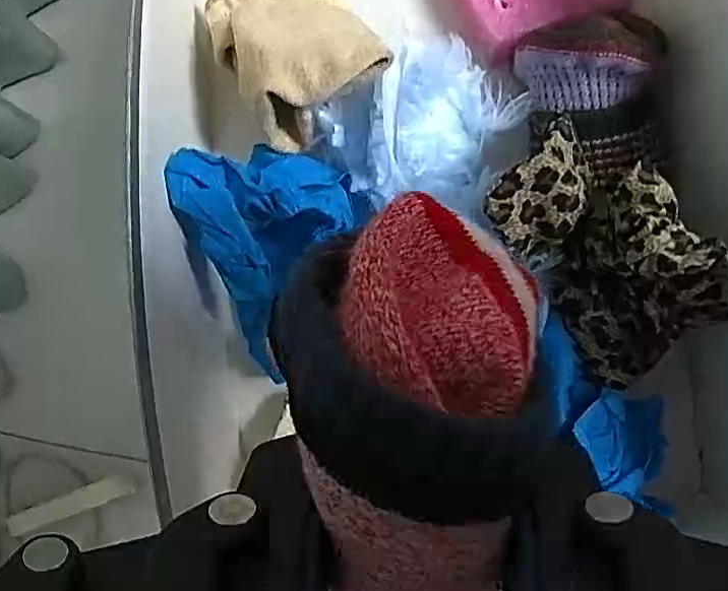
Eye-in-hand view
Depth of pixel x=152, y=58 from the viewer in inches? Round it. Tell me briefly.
7 inches.

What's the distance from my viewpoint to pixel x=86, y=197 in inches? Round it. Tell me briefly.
Approximately 33 inches.

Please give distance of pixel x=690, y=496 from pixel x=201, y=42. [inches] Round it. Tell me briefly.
12 inches

